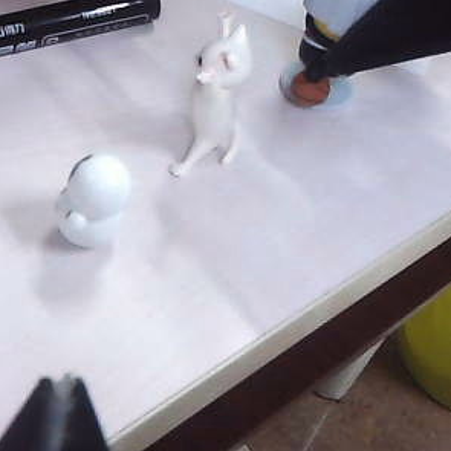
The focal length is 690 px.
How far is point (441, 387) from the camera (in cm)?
90.2
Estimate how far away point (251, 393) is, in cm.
22.4
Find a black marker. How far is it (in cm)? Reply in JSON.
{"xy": [5, 34], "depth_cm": 29.7}
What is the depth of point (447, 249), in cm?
28.1
